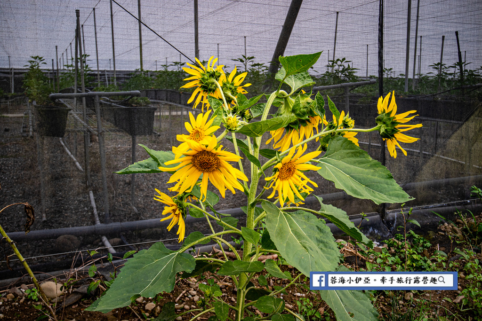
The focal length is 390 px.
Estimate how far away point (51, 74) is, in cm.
383.3
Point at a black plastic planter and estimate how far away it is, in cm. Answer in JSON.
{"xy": [51, 120], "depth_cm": 390.9}
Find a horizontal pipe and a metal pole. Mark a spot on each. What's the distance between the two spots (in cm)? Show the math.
Horizontal pipe: pixel (95, 94), depth ≈ 399.5 cm
Metal pole: pixel (84, 108), depth ≈ 399.0 cm
Gap across the image ≈ 18.4 cm
Depth gap = 399.5 − 399.0 = 0.5 cm
Total distance = √(gap across the image² + depth gap²) = √(18.4² + 0.5²) = 18.4 cm
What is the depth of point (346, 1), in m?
4.819
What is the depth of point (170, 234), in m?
4.475
